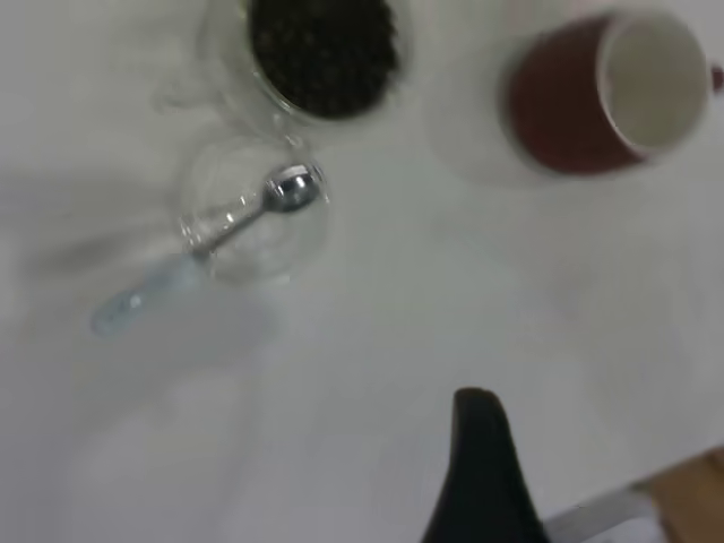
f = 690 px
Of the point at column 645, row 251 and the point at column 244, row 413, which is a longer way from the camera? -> point at column 645, row 251
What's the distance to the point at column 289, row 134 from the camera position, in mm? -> 406
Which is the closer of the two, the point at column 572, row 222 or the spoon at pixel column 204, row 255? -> spoon at pixel column 204, row 255
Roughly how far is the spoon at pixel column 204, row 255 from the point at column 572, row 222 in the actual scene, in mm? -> 248
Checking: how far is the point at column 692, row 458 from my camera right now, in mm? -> 527
